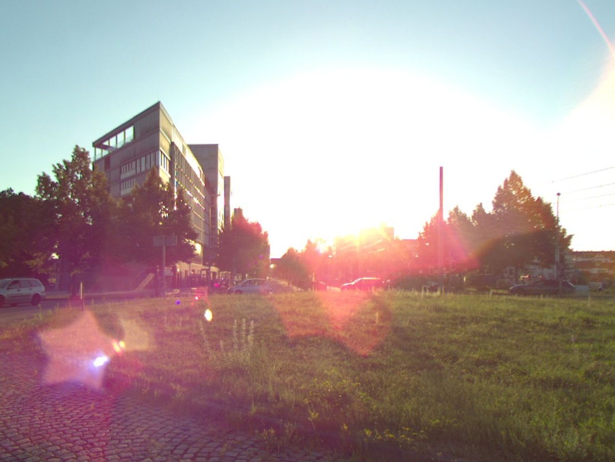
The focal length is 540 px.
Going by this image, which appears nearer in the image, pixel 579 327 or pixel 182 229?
pixel 579 327

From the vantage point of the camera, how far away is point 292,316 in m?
13.9

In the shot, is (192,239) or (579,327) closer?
(579,327)

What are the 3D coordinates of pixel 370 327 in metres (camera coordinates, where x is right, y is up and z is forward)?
(1.26, -1.92, 11.26)

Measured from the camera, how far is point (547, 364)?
23.3ft

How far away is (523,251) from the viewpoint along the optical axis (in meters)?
69.8

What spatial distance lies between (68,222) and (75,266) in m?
4.55

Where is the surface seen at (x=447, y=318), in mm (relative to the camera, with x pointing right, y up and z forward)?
(3250, -2033, 13320)

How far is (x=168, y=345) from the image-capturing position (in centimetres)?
889

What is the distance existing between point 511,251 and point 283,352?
71046 mm

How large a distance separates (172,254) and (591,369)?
46.2 m

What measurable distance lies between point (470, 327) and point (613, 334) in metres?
2.53

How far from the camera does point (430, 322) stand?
12.6 meters

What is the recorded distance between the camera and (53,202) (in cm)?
4405

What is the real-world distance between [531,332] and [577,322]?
1.83 metres

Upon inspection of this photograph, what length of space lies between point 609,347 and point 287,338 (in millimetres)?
4969

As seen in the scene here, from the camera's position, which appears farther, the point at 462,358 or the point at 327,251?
the point at 327,251

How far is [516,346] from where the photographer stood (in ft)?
29.3

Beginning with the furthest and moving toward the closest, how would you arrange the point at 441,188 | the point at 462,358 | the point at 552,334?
the point at 441,188 > the point at 552,334 > the point at 462,358

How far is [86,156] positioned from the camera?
48122mm

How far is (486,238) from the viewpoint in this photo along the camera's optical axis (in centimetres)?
7254

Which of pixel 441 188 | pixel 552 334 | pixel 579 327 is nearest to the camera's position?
pixel 552 334

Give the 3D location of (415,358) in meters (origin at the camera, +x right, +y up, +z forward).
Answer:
(1.48, -1.73, 7.76)
